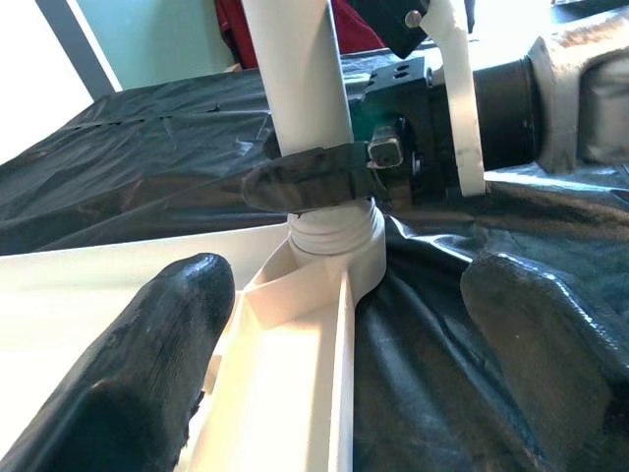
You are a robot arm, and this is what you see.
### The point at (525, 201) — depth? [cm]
approx. 24.0 cm

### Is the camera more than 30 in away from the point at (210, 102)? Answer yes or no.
no

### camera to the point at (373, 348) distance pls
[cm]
approx. 19.3 cm

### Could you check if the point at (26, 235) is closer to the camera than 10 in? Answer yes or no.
no

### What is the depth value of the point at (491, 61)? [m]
approx. 0.150 m

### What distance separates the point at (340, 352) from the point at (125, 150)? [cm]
approx. 39.3 cm

